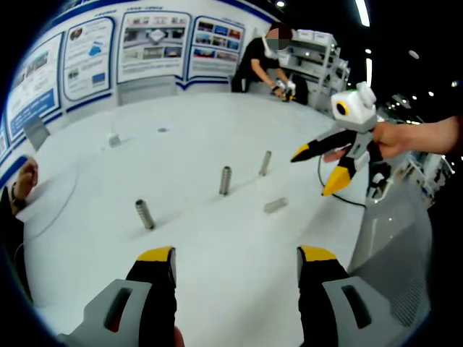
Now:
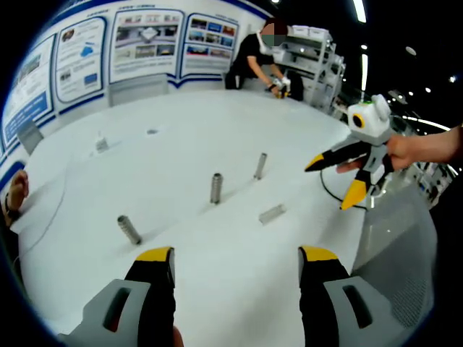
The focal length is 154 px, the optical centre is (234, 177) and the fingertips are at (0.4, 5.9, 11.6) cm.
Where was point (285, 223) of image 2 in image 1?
[287, 216]
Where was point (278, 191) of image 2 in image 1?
[282, 187]
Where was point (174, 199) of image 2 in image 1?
[186, 190]
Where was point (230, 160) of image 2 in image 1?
[236, 156]
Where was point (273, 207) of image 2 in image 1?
[277, 200]
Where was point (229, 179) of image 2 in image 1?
[236, 173]
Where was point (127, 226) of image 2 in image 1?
[144, 210]
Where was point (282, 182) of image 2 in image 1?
[285, 178]
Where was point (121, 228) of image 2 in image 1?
[138, 211]
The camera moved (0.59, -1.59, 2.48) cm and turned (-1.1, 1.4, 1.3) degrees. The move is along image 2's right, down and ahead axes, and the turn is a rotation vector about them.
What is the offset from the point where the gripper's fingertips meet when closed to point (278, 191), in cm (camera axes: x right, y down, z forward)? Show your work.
Same point in image 1: (282, 187)
Lens distortion: small
With the camera's turn undone = (282, 187) rotated by (1.1, -1.4, -1.3) degrees = (278, 183)
Shift in y = 183 − 191 = -8 px, too small to triangulate
Depth by eye ≈ 29.6 cm
Right of the camera ≈ 8.9 cm
Down from the camera ≈ 2.9 cm
From the fingertips = (right, down, depth) − fingertips = (8.9, 2.9, 29.6) − (0.4, 5.9, 11.6) = (8.5, -3.0, 18.0) cm
Is that point where the fingertips would close? no
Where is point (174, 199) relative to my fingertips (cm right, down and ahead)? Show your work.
Same point in image 1: (186, 190)
Lens distortion: small
With the camera's turn undone = (186, 190) rotated by (1.1, -1.4, -1.3) degrees = (182, 188)
Shift in y = 188 − 199 = -11 px
Pixels from centre = 188 − 177 = 11 px
Depth = (focal length × move down − pixels from centre × move ahead) ÷ shift = (154 × (-1.59) − 11 × 2.48) ÷ (-11) = (-244.86 − 27.28) ÷ (-11) = -272.14 ÷ (-11) = 24.7 cm
Right of the camera ≈ -10.2 cm
Down from the camera ≈ 3.8 cm
From the fingertips = (right, down, depth) − fingertips = (-10.2, 3.8, 24.7) − (0.4, 5.9, 11.6) = (-10.6, -2.1, 13.1) cm
Is that point where the fingertips would close? no
